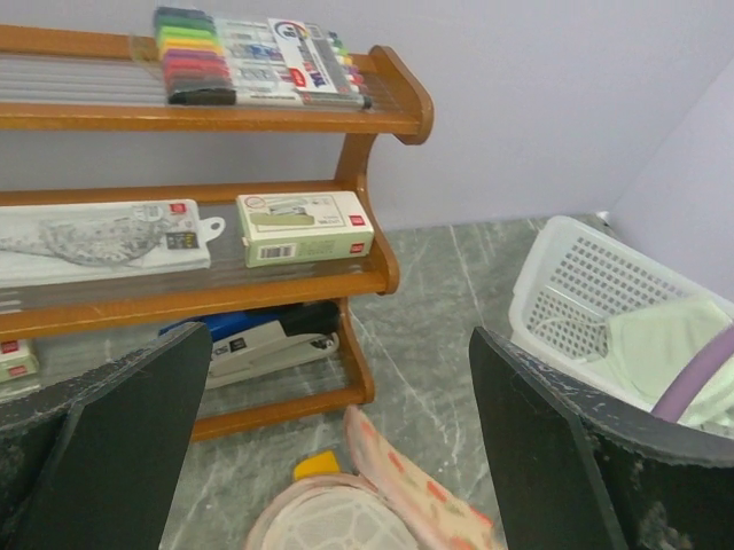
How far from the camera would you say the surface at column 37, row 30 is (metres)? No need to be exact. Measured from the camera, the surface at column 37, row 30 is 0.32 metres away.
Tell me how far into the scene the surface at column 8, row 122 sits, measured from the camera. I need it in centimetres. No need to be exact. In this image, the depth of the surface at column 8, row 122 is roughly 26 centimetres.
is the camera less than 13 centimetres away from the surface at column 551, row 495 yes
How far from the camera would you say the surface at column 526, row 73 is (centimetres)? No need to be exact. Looking through the camera, the surface at column 526, row 73 is about 62 centimetres away.
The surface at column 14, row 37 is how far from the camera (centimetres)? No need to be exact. From the lens, the surface at column 14, row 37 is about 31 centimetres away.
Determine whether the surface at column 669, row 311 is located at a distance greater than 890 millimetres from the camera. no
